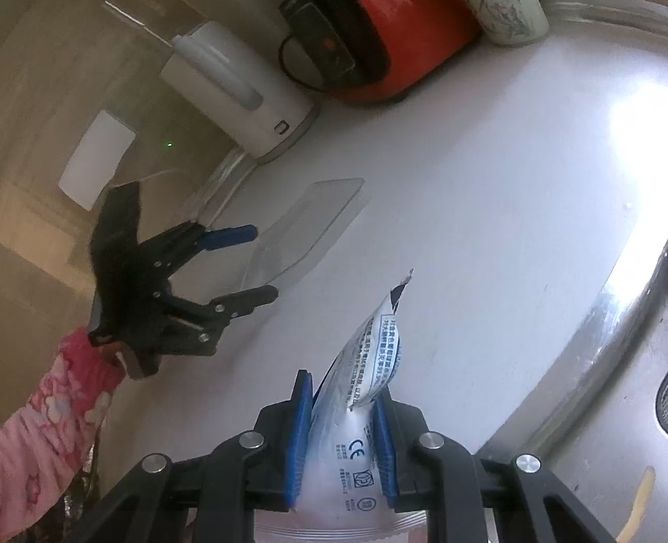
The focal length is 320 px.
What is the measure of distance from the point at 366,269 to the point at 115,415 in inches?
22.78

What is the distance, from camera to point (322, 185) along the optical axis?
32.8cm

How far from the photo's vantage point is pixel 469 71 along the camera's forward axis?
0.27 m

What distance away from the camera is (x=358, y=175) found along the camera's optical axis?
290 millimetres

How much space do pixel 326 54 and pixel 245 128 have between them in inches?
7.26

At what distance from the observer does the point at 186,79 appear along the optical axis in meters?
0.38

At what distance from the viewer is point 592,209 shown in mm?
125

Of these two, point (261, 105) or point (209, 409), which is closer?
point (209, 409)

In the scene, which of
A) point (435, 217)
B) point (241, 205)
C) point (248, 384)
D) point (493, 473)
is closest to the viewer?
point (493, 473)

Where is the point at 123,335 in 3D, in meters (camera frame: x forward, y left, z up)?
(0.205, 0.164, -0.046)

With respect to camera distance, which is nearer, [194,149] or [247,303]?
[247,303]

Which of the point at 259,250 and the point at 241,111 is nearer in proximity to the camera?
the point at 259,250

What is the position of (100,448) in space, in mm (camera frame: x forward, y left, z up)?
(464, 505, -361)

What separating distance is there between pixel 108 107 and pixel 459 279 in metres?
0.70

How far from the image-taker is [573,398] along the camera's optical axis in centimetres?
9.4

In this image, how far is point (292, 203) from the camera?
355 millimetres

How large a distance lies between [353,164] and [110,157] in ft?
1.67

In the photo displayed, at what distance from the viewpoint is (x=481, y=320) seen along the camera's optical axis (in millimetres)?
142

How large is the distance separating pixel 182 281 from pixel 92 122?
41.5 cm

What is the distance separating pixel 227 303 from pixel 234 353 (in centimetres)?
6.1

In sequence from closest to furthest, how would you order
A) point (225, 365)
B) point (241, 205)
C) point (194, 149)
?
point (225, 365) < point (241, 205) < point (194, 149)

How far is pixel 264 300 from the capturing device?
251 mm

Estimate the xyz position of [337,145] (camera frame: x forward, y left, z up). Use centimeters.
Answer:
(36.3, -0.3, 15.1)
